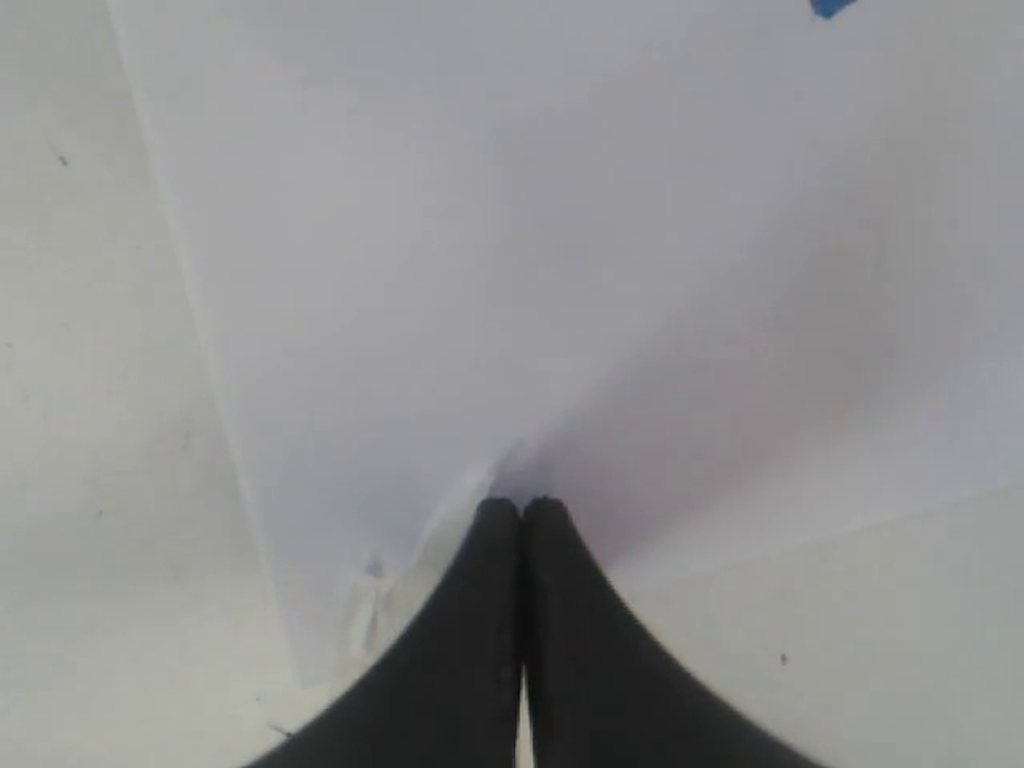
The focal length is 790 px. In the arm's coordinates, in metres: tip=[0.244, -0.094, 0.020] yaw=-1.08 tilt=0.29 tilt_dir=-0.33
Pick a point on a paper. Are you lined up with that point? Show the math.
Paper: at (674, 263)
Spot straight below the gripper: (510, 541)
Gap right in the picture ≈ 0.026 m
Gap up in the picture ≈ 0.044 m
Picture right, in the arm's axes = (cos(yaw), sin(yaw)) = (cos(-1.08), sin(-1.08)) = (0.471, -0.882)
Picture up, in the arm's axes = (-sin(yaw), cos(yaw)) = (0.882, 0.471)
Move = gap right × picture right + gap up × picture up = 0.026 × (0.471, -0.882) + 0.044 × (0.882, 0.471) = (0.051, -0.002) m
Goal = tip + move = (0.244, -0.094) + (0.051, -0.002) = (0.295, -0.096) m
Distance to move = √(0.051² + (-0.002)²) = 0.051 m
Lined up (within 0.02 m)? 0.051 ≥ 0.02, so no
